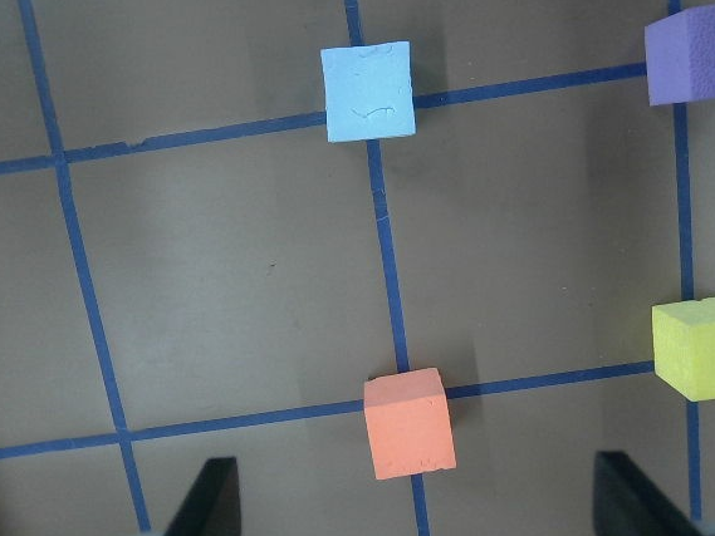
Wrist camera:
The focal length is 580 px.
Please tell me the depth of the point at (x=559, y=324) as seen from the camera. Approx. 47.8 cm
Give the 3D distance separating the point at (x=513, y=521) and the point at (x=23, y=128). Approx. 52.4 cm
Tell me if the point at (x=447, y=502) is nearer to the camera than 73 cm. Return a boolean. True
